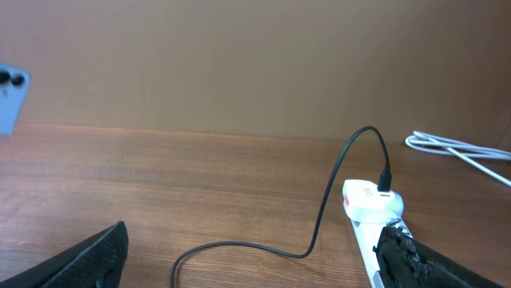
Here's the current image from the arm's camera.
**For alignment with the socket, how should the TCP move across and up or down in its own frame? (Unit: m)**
Left 0.229m, then up 0.027m.

